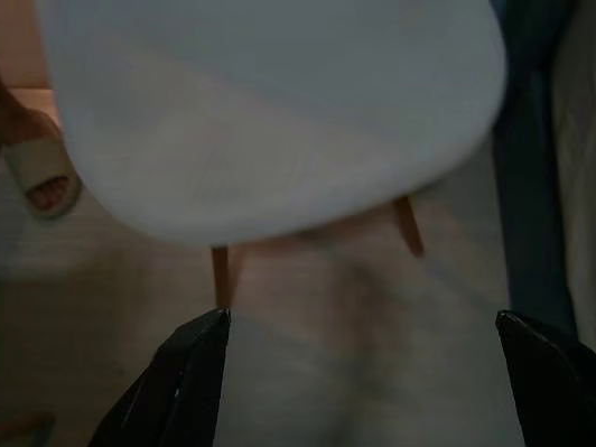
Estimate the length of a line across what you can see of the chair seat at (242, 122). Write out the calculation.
True span ~ 39.9 cm
Edge pixels: (63, 122), (493, 122)
Apparent span = 493 - 63 = 430 px
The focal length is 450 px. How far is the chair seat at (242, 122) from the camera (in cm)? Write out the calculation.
Depth = focal length * true span / apparent span = 450 * 39.9 / 430 = 41.8 cm
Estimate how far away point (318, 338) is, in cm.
80.2
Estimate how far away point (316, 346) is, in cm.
79.9
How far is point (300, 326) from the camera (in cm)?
81.0
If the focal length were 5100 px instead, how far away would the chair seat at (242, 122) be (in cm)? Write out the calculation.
Depth = focal length * true span / apparent span = 5100 * 39.9 / 430 = 473.2 cm
